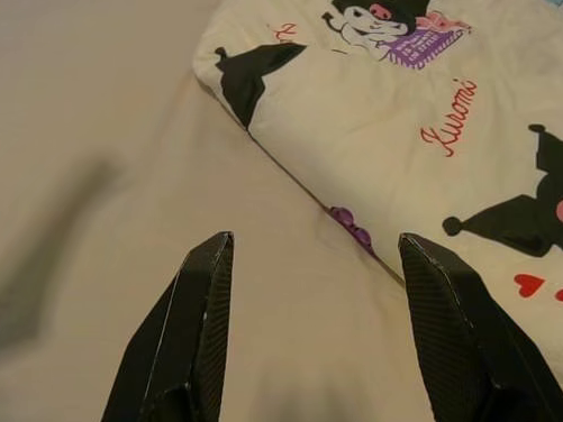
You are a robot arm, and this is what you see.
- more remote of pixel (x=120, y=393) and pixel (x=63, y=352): pixel (x=63, y=352)
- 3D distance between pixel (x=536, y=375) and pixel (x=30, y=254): 48.8 centimeters
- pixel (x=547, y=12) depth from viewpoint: 72.1 centimeters
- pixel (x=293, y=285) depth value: 48.6 centimeters
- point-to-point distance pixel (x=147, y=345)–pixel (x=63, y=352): 39.6 centimeters
